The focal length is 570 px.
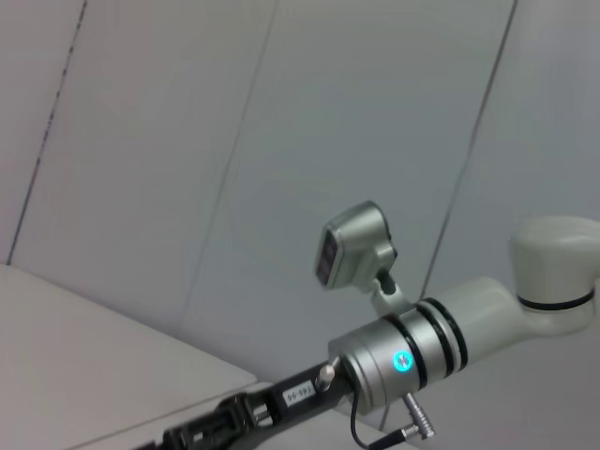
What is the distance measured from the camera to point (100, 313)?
98.4cm

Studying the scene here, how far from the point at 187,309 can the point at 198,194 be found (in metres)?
0.202

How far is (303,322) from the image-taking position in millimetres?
919

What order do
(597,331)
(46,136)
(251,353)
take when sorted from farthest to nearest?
(46,136) > (251,353) > (597,331)

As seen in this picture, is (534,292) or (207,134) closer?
(534,292)

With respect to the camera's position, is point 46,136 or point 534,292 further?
point 46,136

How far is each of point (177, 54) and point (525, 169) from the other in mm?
628

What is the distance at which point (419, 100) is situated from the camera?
0.886 m

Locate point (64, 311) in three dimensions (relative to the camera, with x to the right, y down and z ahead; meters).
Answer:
(-0.371, 0.135, 0.931)

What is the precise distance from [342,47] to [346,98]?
8.7cm

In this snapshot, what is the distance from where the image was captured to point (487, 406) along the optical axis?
817 mm

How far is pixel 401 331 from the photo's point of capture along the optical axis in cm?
46.8

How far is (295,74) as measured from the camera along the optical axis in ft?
3.155

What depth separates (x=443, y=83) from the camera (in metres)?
0.877

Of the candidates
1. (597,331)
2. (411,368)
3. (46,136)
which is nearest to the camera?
(411,368)

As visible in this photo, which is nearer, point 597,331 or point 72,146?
point 597,331

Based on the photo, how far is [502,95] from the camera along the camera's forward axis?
0.846 meters

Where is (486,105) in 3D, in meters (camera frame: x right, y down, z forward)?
(0.285, -0.183, 0.854)

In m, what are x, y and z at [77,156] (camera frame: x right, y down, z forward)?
(-0.411, -0.138, 1.093)

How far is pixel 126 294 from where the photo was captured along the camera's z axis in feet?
3.391

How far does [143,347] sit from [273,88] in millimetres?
473

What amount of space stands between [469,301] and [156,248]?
67.0cm

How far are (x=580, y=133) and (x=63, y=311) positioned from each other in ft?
2.711
